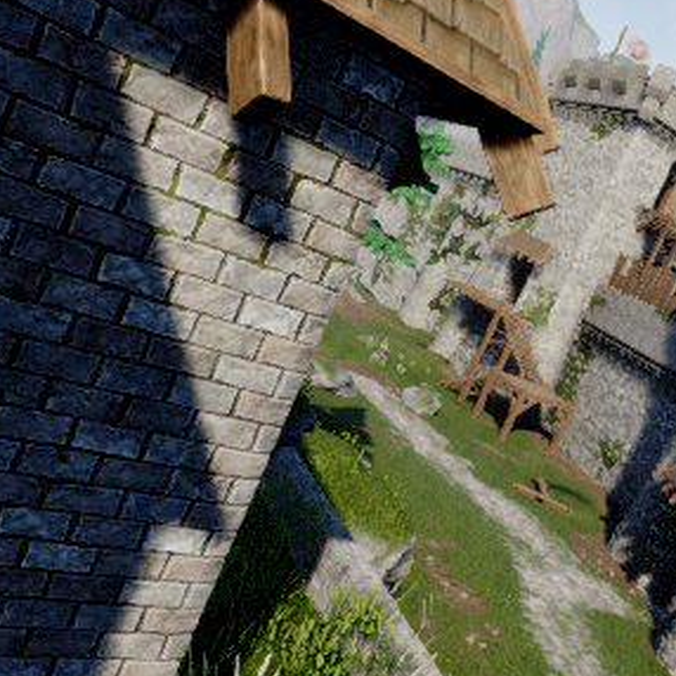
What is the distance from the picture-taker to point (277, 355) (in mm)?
4695

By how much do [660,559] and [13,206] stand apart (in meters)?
30.1

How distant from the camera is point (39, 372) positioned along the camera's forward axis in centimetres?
427

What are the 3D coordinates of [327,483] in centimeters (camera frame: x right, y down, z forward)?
(-12, 336, 1810)

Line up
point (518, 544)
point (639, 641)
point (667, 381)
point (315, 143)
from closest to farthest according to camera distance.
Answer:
point (315, 143) → point (639, 641) → point (518, 544) → point (667, 381)

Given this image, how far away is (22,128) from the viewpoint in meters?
3.83

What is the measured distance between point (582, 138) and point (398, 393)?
21.0 meters

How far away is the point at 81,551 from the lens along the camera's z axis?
4.71 metres

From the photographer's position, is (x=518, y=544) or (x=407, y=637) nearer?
(x=407, y=637)

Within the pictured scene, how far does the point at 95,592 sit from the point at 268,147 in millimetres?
2800

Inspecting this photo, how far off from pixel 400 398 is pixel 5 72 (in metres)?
39.1

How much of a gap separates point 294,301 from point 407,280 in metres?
63.9

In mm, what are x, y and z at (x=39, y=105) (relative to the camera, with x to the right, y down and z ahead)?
(-1370, -1107, 3814)

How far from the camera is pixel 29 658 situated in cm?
484

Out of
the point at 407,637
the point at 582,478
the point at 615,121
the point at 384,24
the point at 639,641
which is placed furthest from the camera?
the point at 615,121

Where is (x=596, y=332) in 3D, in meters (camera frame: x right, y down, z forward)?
(15.87, -0.37, 44.17)

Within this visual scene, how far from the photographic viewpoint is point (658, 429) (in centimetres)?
3612

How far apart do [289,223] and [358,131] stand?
66 centimetres

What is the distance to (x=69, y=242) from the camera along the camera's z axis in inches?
161

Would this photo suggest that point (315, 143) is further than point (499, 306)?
No

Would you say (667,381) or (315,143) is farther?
(667,381)

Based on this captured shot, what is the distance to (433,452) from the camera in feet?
116

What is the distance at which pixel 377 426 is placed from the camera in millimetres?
35620
